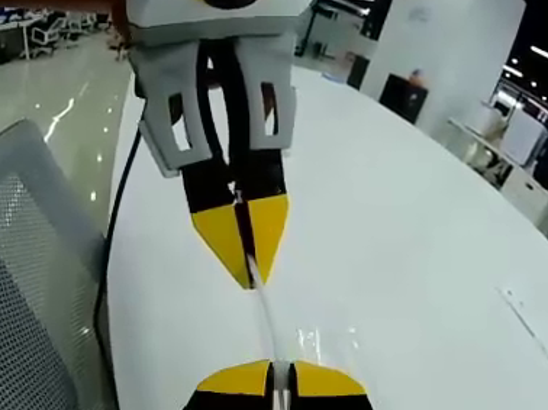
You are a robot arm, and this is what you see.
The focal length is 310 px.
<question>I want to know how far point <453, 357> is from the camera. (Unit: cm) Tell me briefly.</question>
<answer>That's 29.3 centimeters.</answer>
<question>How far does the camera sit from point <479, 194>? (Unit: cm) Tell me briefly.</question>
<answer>Its depth is about 83.5 centimeters.</answer>
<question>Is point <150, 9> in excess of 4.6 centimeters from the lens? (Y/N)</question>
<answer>Y.</answer>
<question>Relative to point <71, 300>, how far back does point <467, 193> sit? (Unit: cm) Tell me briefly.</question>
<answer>It's 57.1 centimeters farther away.</answer>
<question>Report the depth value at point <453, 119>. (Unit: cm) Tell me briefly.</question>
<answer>Maybe 234.8 centimeters.</answer>
